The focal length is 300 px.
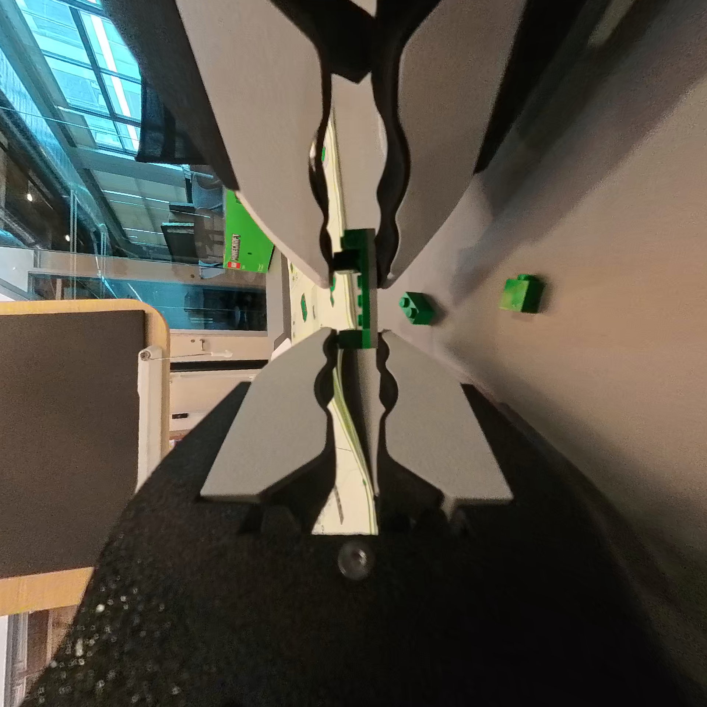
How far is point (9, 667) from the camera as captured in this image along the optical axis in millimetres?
2549

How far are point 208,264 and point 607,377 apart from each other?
4.308 m

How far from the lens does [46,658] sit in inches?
112.17

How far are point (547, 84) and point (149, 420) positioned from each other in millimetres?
415

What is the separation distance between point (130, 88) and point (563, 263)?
6.264 m

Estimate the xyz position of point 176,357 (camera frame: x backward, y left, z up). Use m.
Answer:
(-3.269, 1.954, -0.043)

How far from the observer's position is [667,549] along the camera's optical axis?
0.224ft

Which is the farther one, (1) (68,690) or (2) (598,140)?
(2) (598,140)

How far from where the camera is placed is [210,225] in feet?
11.919

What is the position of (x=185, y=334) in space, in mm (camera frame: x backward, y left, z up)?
(-3470, 1966, 222)

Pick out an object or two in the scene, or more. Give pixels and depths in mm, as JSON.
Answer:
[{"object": "green brick", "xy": [354, 340], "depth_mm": 121}, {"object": "long green plate", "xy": [366, 298], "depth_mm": 120}, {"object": "grey table", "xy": [573, 344], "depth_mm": 86}, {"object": "green set box", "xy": [245, 237], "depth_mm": 457}]

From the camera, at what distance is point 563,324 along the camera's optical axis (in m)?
0.088

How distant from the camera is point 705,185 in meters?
0.062

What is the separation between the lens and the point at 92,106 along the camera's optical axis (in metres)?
4.226

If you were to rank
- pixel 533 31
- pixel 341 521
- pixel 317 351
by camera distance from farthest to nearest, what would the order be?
pixel 341 521
pixel 317 351
pixel 533 31

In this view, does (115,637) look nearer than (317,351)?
Yes

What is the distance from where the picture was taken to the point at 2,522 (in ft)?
1.043

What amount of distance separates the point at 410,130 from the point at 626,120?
0.054m
